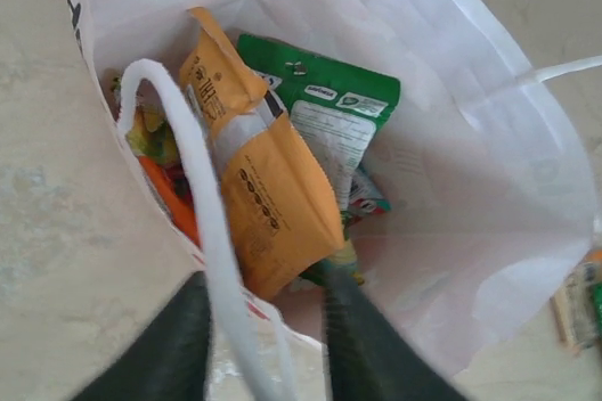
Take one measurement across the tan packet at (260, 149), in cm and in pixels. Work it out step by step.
Actual span ~ 13.5 cm
Edge pixels: (221, 29), (300, 271)
Apparent span = sqrt((300 - 221)**2 + (271 - 29)**2) = 255 px
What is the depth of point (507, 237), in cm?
22.0
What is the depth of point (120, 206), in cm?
38.6
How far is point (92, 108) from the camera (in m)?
0.396
